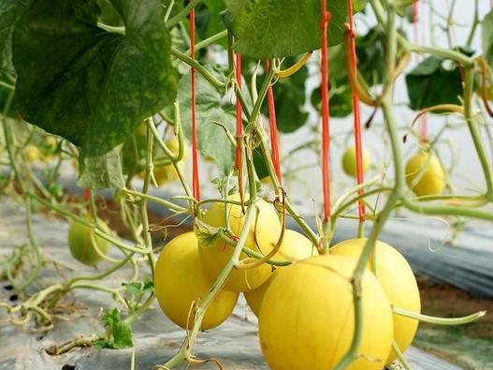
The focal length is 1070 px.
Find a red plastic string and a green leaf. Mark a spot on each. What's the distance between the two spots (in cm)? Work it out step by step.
Red plastic string: pixel (195, 142), depth: about 178.5 cm
Green leaf: pixel (210, 117), depth: about 193.2 cm
Difference across the image: about 5.7 cm
Depth difference = 193.2 - 178.5 = 14.7 cm
Distance = sqrt(difference across the image^2 + depth difference^2) = sqrt(5.7^2 + 14.7^2) = 15.8 cm
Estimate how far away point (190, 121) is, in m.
1.961
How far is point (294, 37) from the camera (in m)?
1.624
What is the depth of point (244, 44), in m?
1.615
